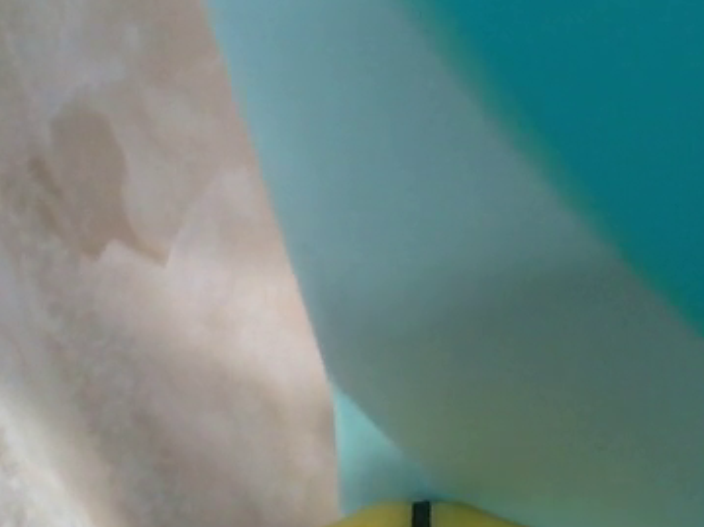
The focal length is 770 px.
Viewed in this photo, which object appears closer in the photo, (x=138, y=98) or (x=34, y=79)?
(x=138, y=98)

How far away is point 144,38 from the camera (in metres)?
0.106

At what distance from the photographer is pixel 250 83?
0.092 m

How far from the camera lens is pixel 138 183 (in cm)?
12.2

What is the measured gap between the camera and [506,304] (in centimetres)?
7.3

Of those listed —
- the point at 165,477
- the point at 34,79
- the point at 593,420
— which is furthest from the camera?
the point at 165,477

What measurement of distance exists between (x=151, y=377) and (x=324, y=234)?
2.68 inches

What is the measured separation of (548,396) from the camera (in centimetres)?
7.3

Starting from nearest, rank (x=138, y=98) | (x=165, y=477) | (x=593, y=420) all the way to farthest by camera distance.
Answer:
1. (x=593, y=420)
2. (x=138, y=98)
3. (x=165, y=477)

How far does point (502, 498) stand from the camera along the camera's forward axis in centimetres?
8.2

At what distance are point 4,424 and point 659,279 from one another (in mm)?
227

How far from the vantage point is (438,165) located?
0.241ft

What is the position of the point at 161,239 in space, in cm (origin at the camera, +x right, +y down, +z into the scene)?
(-2.9, -0.4, 12.3)

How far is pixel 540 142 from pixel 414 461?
0.149 feet

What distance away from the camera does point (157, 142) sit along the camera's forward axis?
113mm

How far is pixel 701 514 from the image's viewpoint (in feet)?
0.210

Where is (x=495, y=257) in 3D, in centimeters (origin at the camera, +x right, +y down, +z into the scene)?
(1.4, -0.1, 7.2)

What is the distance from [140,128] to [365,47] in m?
0.051

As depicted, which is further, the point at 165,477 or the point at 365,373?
the point at 165,477

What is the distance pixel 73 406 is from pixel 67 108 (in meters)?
0.082

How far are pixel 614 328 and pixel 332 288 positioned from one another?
1.52 inches

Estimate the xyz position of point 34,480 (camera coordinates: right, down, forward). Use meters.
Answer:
(-0.095, 0.066, 0.241)
